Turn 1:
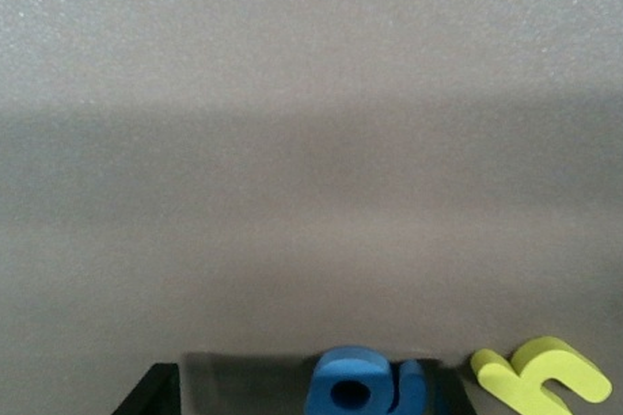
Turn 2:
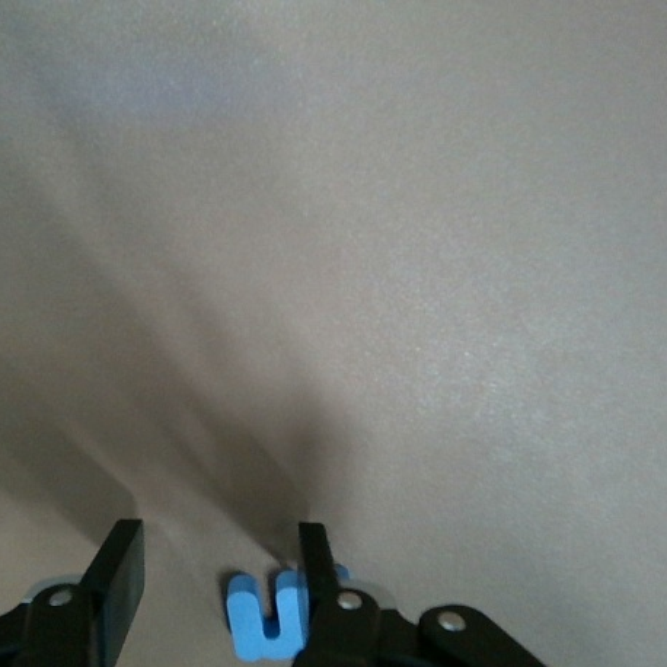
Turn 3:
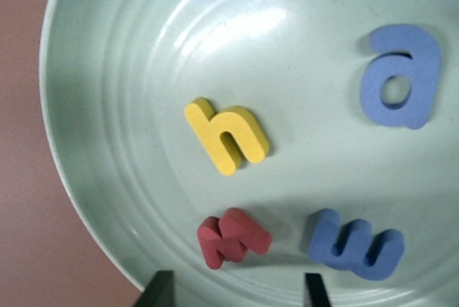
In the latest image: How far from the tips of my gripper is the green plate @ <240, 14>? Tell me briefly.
The gap is 12.0 cm.
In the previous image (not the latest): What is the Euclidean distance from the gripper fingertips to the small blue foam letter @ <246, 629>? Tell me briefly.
1.8 cm in a straight line.
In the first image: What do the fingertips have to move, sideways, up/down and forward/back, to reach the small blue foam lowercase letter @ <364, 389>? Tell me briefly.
Go 1.8 cm right, 1.0 cm up and 1.3 cm back.
